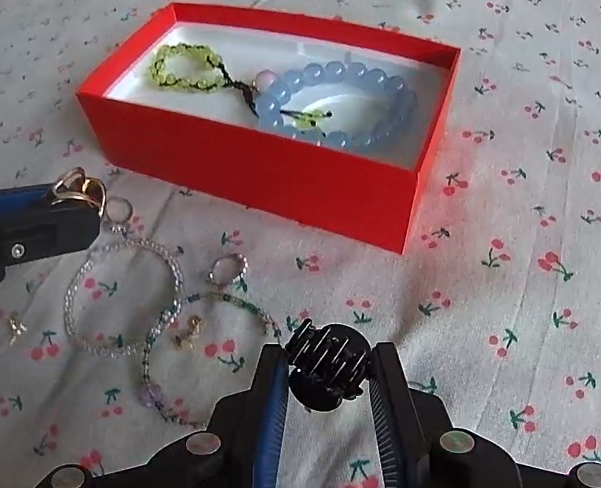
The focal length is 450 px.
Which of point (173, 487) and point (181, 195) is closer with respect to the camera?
point (173, 487)

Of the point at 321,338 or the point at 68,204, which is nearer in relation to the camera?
the point at 321,338

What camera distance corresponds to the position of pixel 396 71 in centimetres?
21.4

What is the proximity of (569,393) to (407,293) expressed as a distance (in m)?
0.08

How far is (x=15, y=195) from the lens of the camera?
15.6 centimetres

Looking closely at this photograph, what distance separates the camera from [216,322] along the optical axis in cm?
19.4

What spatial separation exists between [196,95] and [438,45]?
127 millimetres

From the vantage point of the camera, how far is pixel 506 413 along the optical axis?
0.15 metres

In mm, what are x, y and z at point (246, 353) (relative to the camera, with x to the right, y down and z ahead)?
(-23, 46, 185)

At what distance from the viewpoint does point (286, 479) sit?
0.15m

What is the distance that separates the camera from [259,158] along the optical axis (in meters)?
0.19

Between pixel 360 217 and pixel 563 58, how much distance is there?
0.734ft

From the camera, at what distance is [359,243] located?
20.9cm

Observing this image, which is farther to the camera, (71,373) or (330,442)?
(71,373)

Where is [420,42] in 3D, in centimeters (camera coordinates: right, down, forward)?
(5.9, -10.2, 20.7)

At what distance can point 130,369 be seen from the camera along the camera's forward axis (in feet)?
0.60

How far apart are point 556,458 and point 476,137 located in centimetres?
17.4

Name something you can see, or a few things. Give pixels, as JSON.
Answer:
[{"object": "green-and-purple beaded bracelet", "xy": [210, 356]}, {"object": "small ring", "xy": [228, 269]}, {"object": "clear beaded bracelet", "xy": [123, 299]}]
